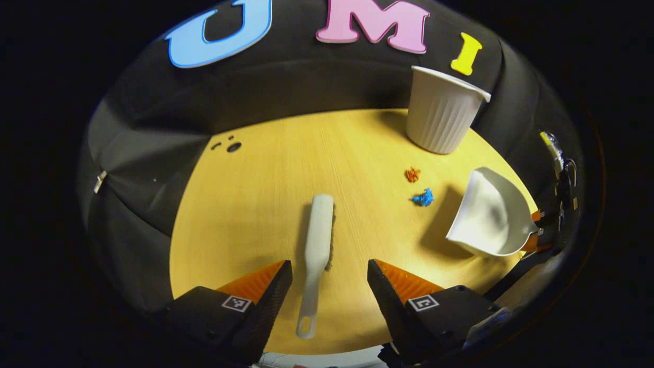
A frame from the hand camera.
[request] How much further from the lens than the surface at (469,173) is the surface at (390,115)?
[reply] 17.2 cm
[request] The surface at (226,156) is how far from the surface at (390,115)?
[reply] 55.7 cm
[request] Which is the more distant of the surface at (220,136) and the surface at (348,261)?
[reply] the surface at (220,136)
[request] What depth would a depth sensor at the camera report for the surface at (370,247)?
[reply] 26.7 cm
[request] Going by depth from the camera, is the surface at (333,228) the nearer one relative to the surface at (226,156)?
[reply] yes
